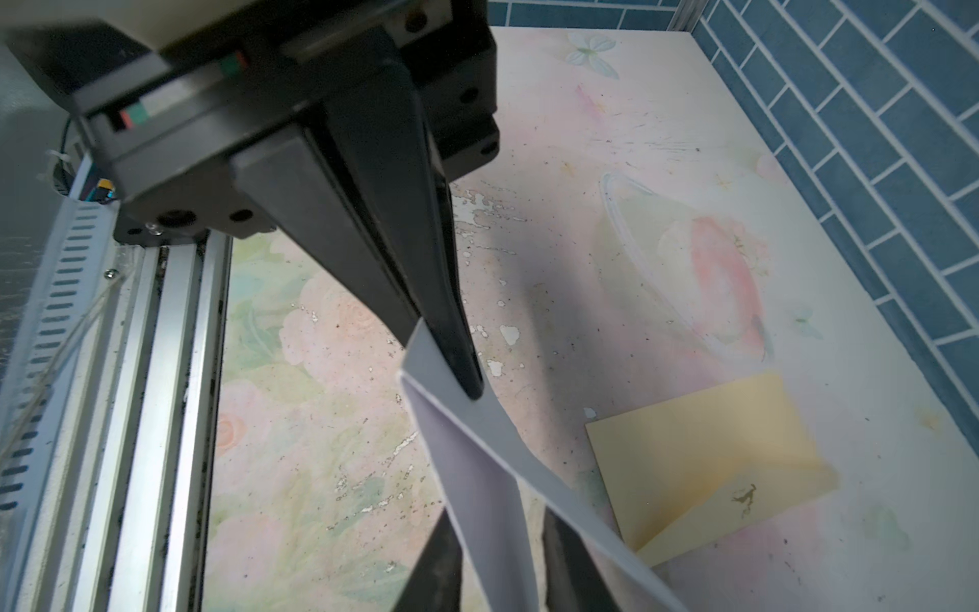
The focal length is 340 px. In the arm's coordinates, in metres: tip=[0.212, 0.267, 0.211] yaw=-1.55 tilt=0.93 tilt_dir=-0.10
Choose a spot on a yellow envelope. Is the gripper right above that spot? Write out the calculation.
Yellow envelope: pixel (709, 460)
Going straight down, the gripper lands at: (453, 508)
Offset right in the picture ≈ 0.231 m
Offset up in the picture ≈ 0.035 m
Picture right, in the arm's axes = (cos(yaw), sin(yaw)) = (cos(-1.55), sin(-1.55)) = (0.021, -1.000)
Picture up, in the arm's axes = (-sin(yaw), cos(yaw)) = (1.000, 0.021)
Move = offset right * picture right + offset up * picture up = 0.231 * (0.021, -1.000) + 0.035 * (1.000, 0.021) = (0.040, -0.230) m
Goal = tip + move = (0.212, 0.267) + (0.040, -0.230) = (0.252, 0.037) m
Distance to move = sqrt(0.040^2 + (-0.230)^2) = 0.233 m
Lined up (within 0.02 m)? 0.233 >= 0.02, so no
